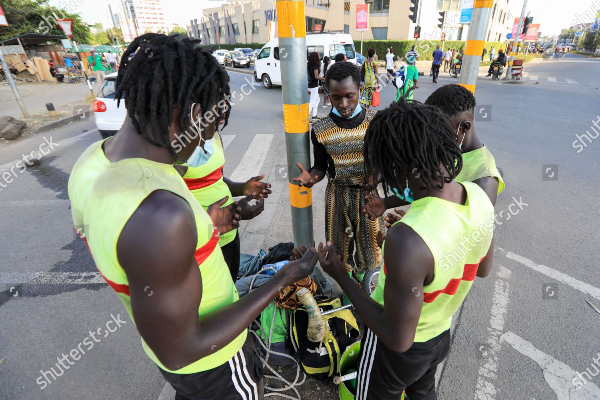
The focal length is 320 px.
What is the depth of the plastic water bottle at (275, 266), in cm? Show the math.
Endpoints: (261, 268), (290, 261)
Actual size ≈ 27.2 cm
Size in pixels = √((290 - 261)² + (268 - 261)²) = 30 px
Distance from the camera = focal length × actual size / size in pixels = 320 × 27.2 / 30 = 290.1 cm
